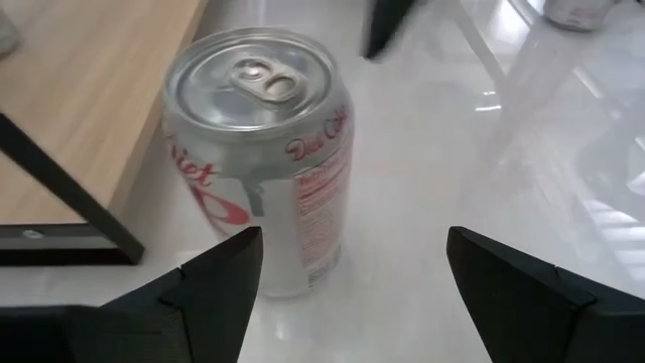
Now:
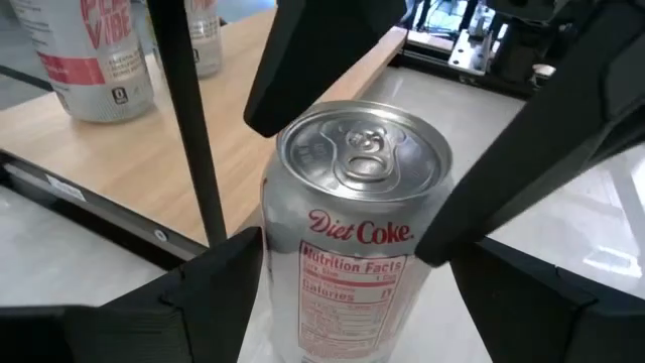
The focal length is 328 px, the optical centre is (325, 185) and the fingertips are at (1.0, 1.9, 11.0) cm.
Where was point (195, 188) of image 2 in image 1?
[43, 184]
